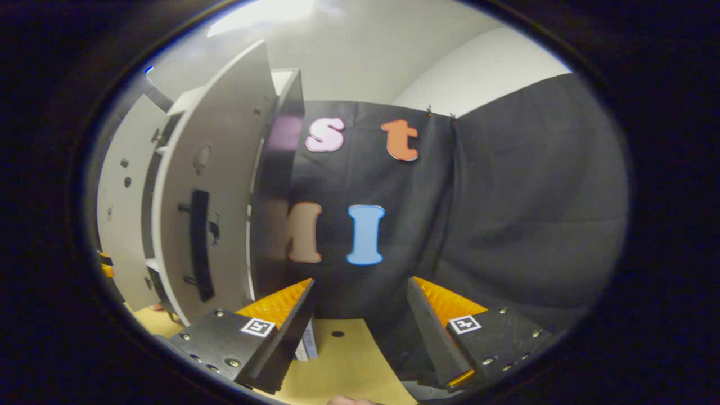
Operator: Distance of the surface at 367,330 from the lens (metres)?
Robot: Approximately 0.705 m.
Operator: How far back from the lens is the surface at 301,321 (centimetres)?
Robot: Approximately 9.4 cm.
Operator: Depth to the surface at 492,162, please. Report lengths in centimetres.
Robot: Approximately 65.3 cm.
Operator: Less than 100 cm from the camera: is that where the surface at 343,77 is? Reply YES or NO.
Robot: NO.
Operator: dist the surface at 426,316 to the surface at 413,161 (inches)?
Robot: Approximately 36.4 in.
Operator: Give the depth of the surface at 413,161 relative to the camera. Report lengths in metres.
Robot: Approximately 0.909 m.
